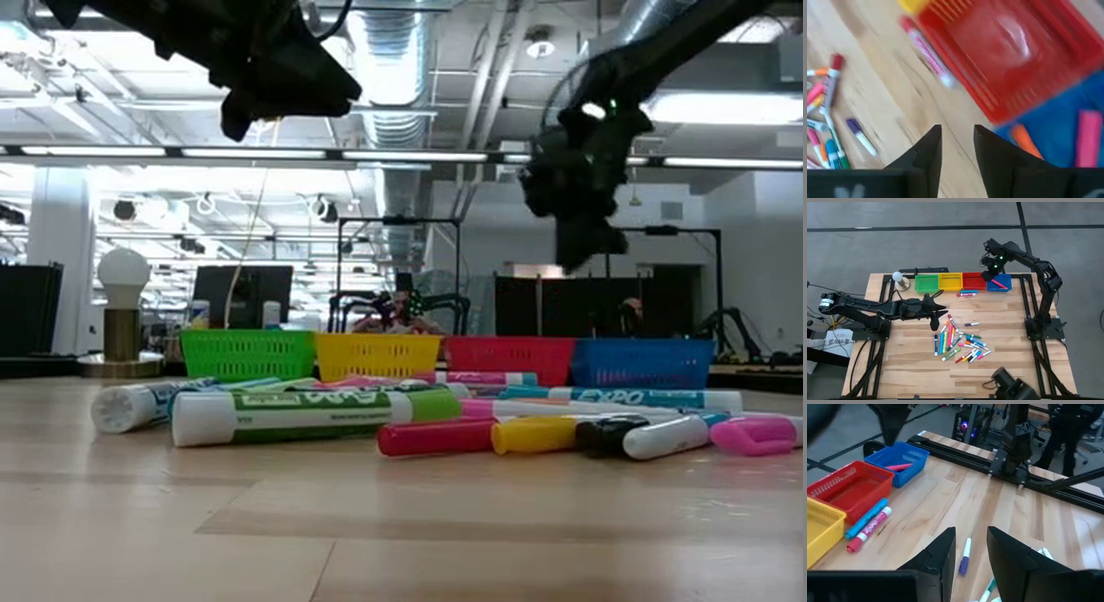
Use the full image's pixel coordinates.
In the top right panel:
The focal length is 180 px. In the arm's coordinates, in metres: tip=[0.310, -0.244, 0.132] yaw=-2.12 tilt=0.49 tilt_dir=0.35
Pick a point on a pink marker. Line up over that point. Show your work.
Pink marker: pixel (1089, 130)
Spot straight below the gripper: (981, 113)
Error right in the image ≈ 0.103 m
Error up in the image ≈ -0.017 m
Image right, in the arm's axes = (cos(yaw), sin(yaw)) = (cos(-2.12), sin(-2.12)) = (-0.522, -0.853)
Image up, in the arm's axes = (-sin(yaw), cos(yaw)) = (0.853, -0.522)
Move = error right · image right + error up · image up = 0.103 · (-0.522, -0.853) + (-0.017) · (0.853, -0.522) = (-0.068, -0.079) m
New position = tip + move = (0.310, -0.244) + (-0.068, -0.079) = (0.242, -0.323) m
Distance to move = √((-0.068)² + (-0.079)²) = 0.104 m
Lined up to begin with (within 0.02 m)? 0.104 ≥ 0.02, so no
